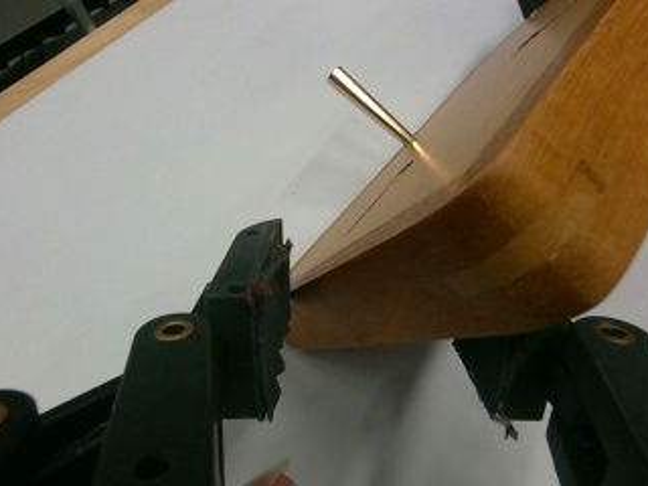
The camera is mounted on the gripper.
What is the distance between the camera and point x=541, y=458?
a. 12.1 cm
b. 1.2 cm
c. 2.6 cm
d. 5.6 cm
a
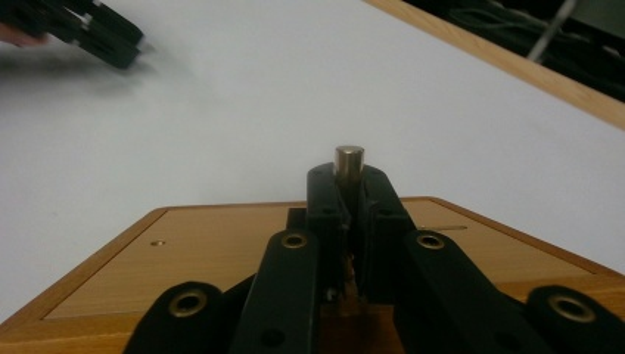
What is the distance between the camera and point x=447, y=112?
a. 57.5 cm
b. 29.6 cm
b
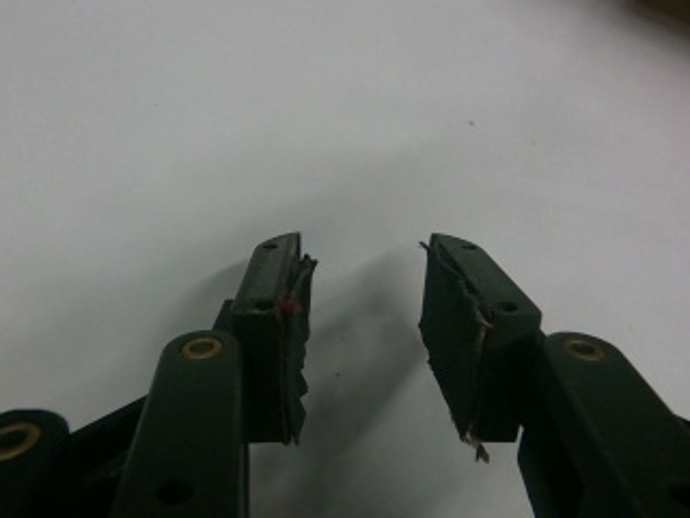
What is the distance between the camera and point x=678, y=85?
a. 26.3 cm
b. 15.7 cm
b
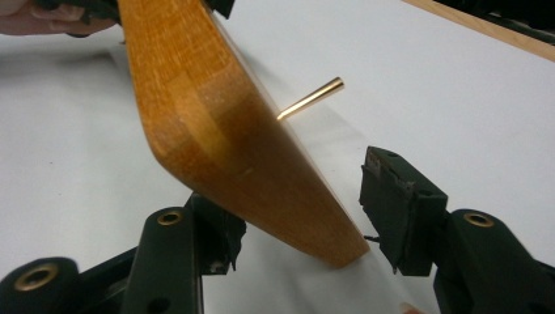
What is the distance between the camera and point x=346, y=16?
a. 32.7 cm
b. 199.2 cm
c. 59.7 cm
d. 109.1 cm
a
